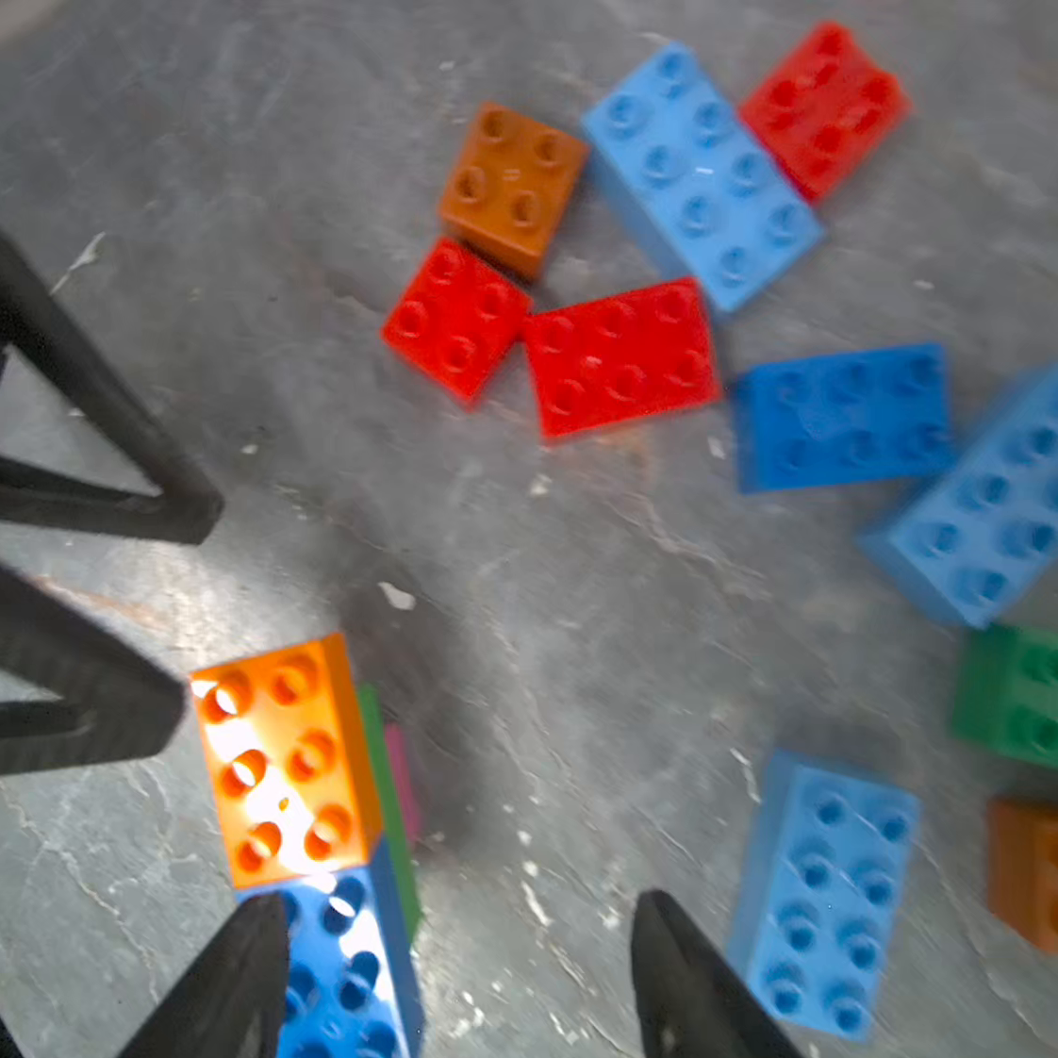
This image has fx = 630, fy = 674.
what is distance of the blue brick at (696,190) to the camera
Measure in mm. 166 millimeters.
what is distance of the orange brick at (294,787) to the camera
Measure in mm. 142 millimeters.
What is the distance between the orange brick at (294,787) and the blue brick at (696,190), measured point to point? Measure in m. 0.171 meters.
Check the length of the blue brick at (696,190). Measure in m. 0.063 meters.
